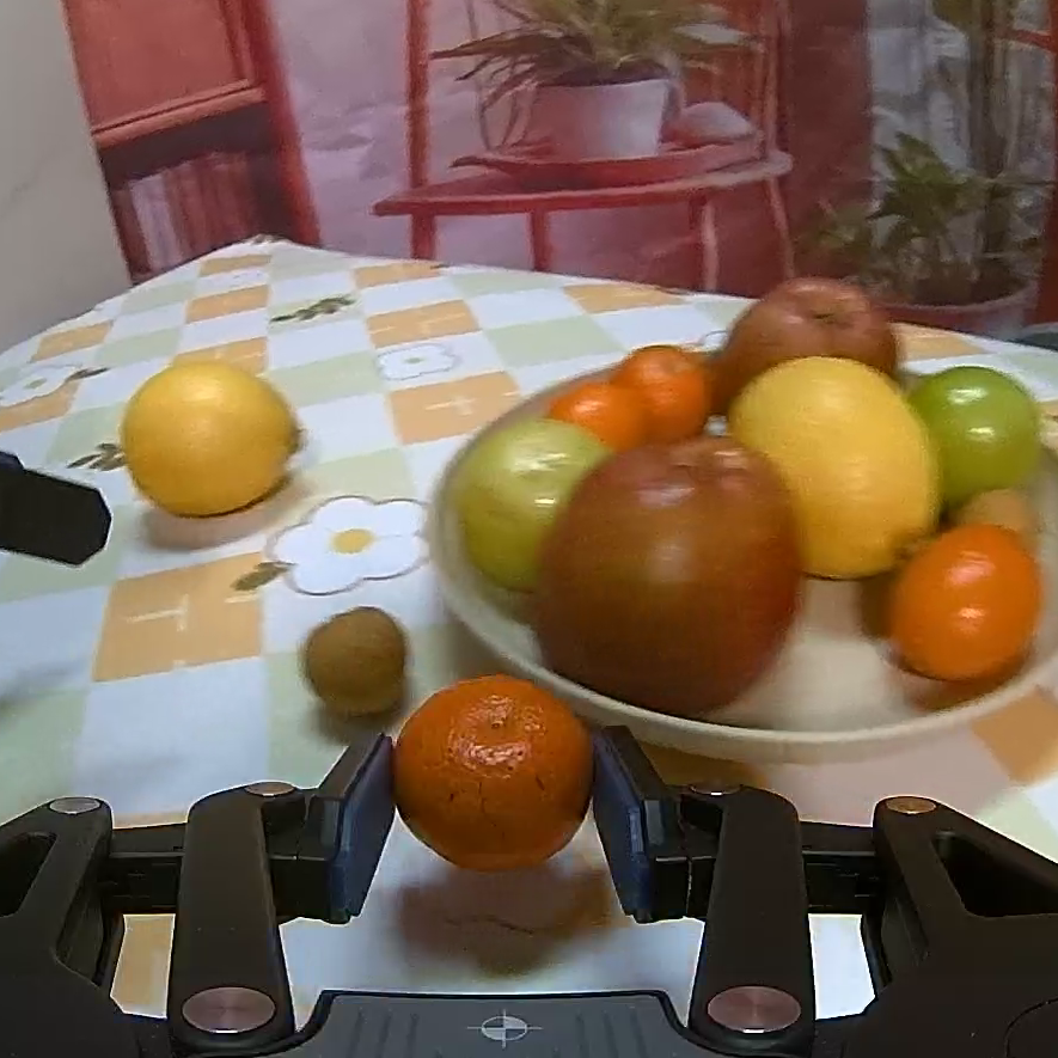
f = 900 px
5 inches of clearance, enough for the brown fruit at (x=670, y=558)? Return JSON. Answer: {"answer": true}
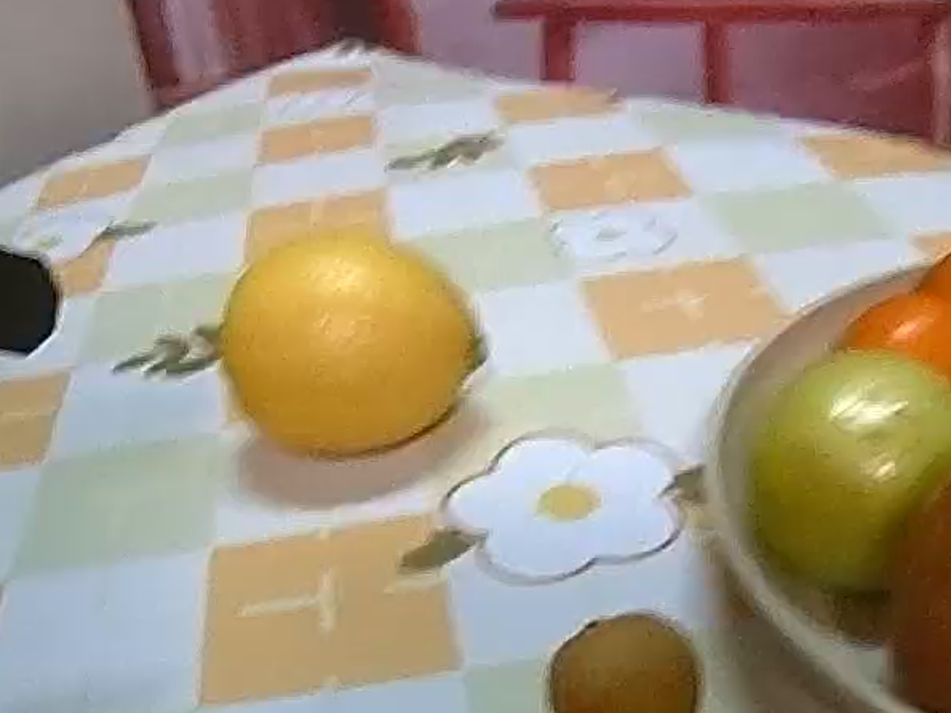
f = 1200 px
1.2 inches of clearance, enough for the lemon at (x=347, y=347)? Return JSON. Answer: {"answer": false}
